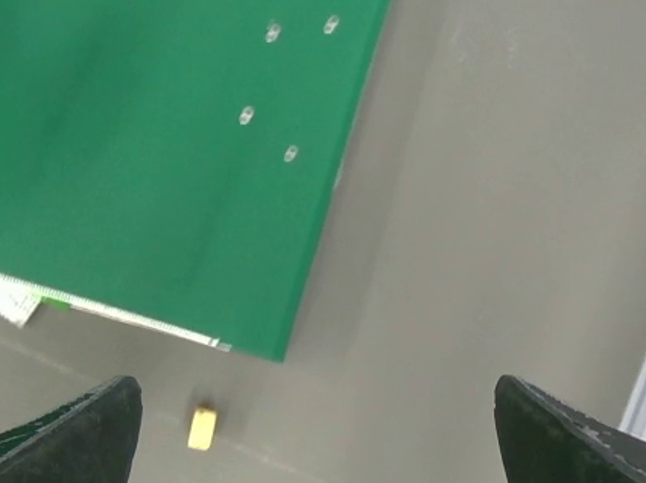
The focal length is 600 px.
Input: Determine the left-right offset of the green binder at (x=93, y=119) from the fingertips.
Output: Left 13.2cm
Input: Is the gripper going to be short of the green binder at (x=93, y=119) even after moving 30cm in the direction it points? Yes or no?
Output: No
